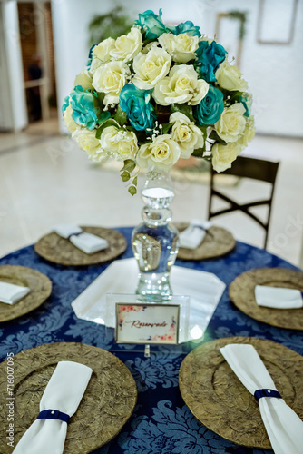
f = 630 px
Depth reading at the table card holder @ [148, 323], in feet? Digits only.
5
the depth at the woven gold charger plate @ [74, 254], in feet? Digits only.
6
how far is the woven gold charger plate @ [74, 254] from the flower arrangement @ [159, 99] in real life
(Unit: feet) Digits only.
2
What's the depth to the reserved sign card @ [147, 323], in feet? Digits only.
5
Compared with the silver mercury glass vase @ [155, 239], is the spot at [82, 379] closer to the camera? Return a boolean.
true
